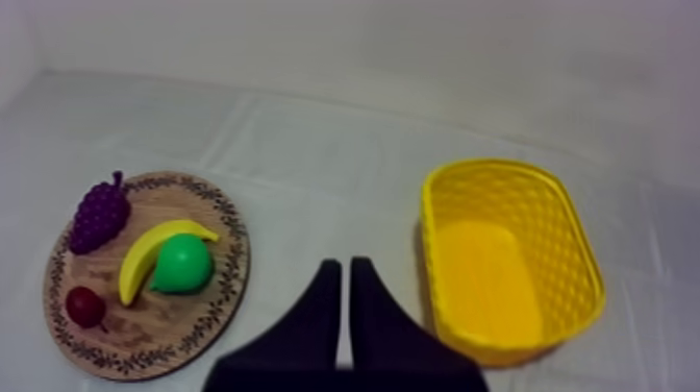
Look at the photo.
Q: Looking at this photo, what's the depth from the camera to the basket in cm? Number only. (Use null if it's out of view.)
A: 40.9
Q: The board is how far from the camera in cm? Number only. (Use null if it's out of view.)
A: 40.8
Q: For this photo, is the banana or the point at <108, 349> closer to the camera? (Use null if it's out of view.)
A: point at <108, 349>
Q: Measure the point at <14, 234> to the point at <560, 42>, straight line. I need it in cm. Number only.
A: 90.1
